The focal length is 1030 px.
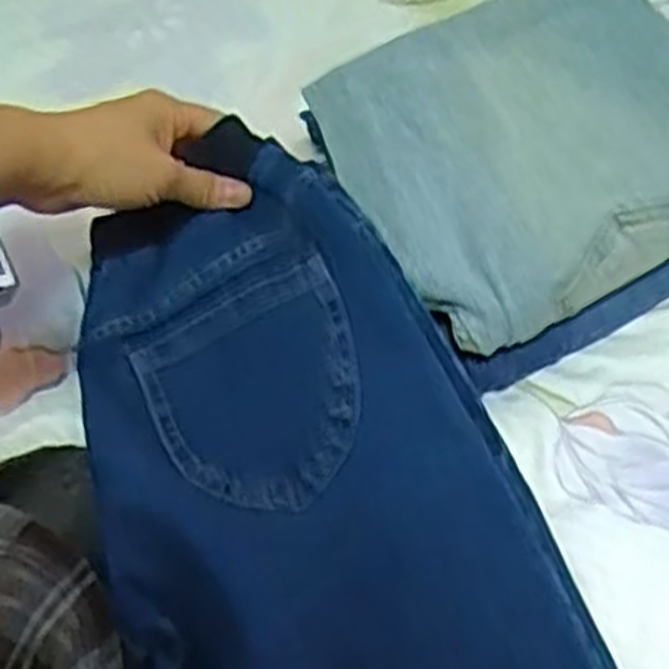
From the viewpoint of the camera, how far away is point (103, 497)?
49.9 centimetres

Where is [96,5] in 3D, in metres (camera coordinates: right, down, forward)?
(-0.171, -0.237, 0.748)

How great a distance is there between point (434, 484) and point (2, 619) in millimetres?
194

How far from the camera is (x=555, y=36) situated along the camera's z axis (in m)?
0.573

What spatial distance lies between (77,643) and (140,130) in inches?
10.43

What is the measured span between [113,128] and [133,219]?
2.52 inches

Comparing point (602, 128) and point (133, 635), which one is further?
point (602, 128)

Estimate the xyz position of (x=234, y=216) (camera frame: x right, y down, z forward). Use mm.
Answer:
(-54, -63, 559)

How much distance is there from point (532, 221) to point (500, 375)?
0.081 meters

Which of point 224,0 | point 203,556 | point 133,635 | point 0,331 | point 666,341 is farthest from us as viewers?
point 224,0

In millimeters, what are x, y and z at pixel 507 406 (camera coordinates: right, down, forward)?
(89, 37, 529)

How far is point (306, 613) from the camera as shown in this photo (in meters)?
0.460

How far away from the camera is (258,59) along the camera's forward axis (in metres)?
0.737

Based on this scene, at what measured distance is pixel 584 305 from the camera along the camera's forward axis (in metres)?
0.522

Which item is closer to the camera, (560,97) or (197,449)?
(197,449)

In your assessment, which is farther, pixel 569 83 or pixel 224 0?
pixel 224 0

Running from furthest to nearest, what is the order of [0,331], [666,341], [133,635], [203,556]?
[0,331] → [666,341] → [203,556] → [133,635]

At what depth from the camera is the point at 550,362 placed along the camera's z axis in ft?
1.774

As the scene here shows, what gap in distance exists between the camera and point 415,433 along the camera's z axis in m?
0.481

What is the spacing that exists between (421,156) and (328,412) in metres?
0.144

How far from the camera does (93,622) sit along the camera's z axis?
1.284ft

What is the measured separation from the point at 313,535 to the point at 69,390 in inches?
6.49

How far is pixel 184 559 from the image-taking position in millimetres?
480
